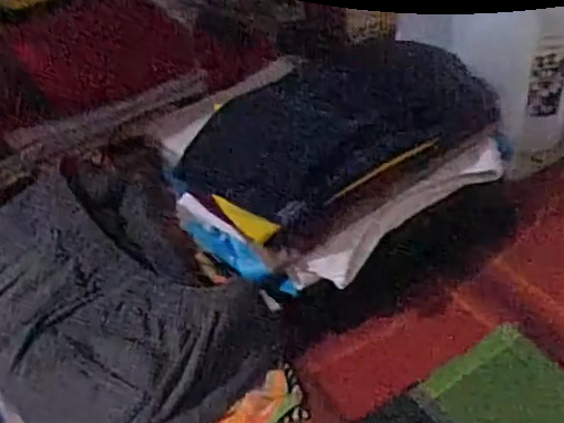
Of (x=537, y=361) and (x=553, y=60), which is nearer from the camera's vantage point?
(x=537, y=361)

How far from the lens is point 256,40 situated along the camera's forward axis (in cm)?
89.8

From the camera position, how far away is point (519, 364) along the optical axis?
1.773 ft

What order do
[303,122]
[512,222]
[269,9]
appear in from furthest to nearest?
[269,9] → [512,222] → [303,122]

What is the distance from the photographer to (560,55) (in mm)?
724

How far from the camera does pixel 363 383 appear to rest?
1.832ft

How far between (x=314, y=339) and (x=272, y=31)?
0.464 meters

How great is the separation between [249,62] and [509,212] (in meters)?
0.378

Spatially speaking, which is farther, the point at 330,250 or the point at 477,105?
the point at 477,105

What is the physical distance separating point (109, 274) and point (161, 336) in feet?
0.324

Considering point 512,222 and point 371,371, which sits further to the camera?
point 512,222

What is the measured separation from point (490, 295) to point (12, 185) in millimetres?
515

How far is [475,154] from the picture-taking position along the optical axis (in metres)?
0.614

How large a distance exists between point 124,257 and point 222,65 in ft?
1.098

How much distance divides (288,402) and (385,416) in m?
0.078

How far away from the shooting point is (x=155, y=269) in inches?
24.68

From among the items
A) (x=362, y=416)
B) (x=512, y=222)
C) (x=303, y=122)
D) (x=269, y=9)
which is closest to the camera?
(x=362, y=416)

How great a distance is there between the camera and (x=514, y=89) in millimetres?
705

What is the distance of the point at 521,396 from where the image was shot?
52.2cm

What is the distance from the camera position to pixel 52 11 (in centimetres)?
97.4

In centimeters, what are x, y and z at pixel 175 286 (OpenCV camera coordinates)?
(-9.4, 6.6, 60.2)

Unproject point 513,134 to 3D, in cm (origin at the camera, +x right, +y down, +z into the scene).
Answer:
(25.0, -8.3, 72.2)

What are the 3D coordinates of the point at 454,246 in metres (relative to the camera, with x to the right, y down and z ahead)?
(0.169, 0.034, 0.656)
